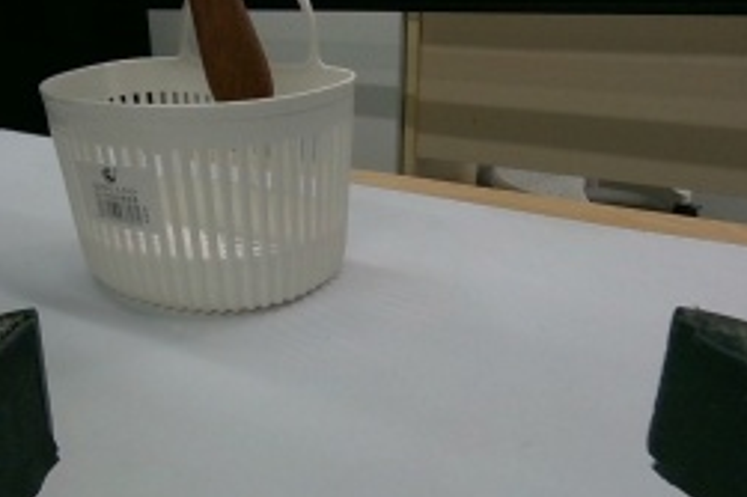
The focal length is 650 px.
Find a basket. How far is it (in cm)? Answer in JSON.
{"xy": [200, 203], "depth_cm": 28.3}
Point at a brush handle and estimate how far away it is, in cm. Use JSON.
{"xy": [221, 16], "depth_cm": 30.7}
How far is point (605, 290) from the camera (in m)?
0.32
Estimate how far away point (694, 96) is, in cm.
120.9
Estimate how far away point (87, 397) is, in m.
0.26
